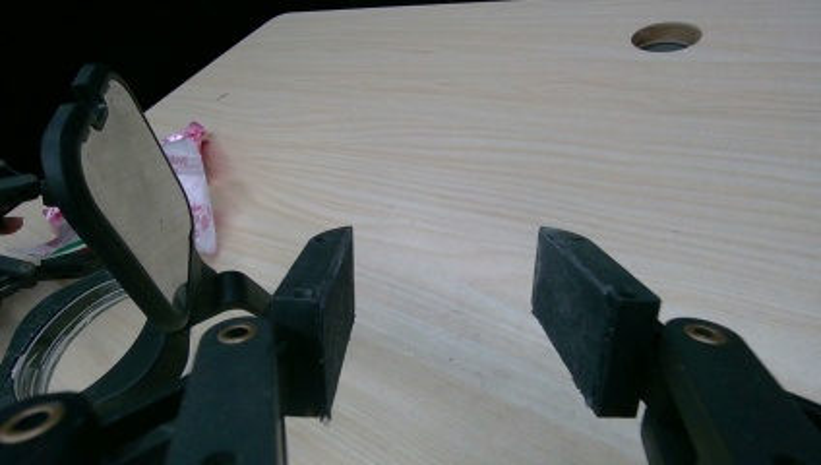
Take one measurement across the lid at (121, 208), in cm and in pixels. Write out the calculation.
Real span ~ 7.1 cm
Opposite edges: (66, 106), (184, 324)
Span in pixels = sqrt((184 - 66)**2 + (324 - 106)**2) = 248 px
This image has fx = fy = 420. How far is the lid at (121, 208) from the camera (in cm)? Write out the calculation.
Depth = focal length * real span / span in pixels = 420 * 7.1 / 248 = 12.0 cm
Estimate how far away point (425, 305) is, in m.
0.231
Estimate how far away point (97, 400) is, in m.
0.138
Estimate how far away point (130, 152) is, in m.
0.133
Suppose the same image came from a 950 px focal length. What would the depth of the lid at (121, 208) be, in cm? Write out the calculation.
Depth = focal length * real span / span in pixels = 950 * 7.1 / 248 = 27.2 cm
